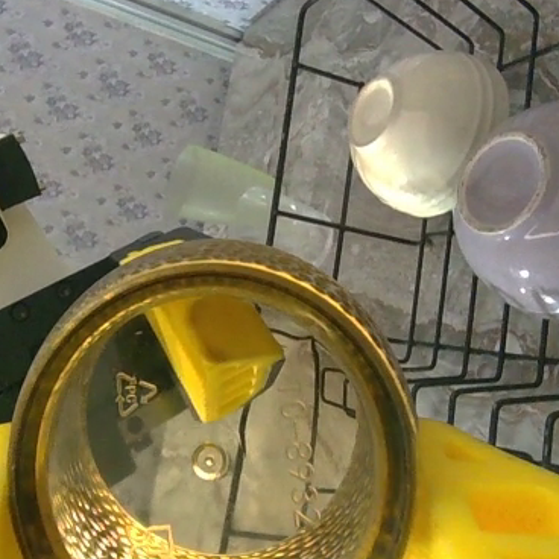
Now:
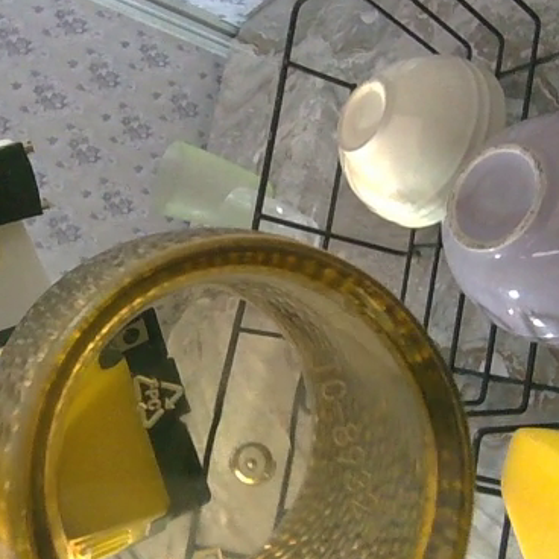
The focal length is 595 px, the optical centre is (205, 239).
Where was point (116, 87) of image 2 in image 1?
[126, 95]
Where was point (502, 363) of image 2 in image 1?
[516, 342]
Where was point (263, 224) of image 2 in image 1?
[279, 220]
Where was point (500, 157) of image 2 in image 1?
[505, 145]
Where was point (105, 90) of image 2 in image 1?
[115, 99]
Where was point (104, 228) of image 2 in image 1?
[119, 233]
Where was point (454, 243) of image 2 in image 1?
[466, 228]
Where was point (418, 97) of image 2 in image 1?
[424, 92]
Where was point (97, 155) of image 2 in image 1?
[111, 163]
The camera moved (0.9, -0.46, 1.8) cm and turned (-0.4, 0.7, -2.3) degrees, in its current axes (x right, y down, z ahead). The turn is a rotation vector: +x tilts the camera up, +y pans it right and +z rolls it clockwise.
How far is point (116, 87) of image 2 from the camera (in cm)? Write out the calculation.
In image 1: (126, 95)
Lens distortion: small
With the camera's turn undone = (126, 95) rotated by (0.4, -0.7, 2.3) degrees = (124, 87)
Disparity in x = 124 − 116 = 8 px, too small to triangulate
Depth by eye ≈ 86.5 cm
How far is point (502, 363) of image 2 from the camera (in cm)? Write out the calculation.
In image 1: (516, 342)
Lens distortion: small
With the camera's turn undone = (516, 342) rotated by (0.4, -0.7, 2.3) degrees = (502, 349)
Disparity in y = 349 − 363 = -14 px
Pixels from centre = 349 − 239 = 110 px
Depth = (focal length × move down − pixels from centre × move ahead) / disparity = (595 × (-0.46) − 110 × 1.8) / (-14) = (-273.7 − 198) / (-14) = -471.7 / (-14) = 33.7 cm
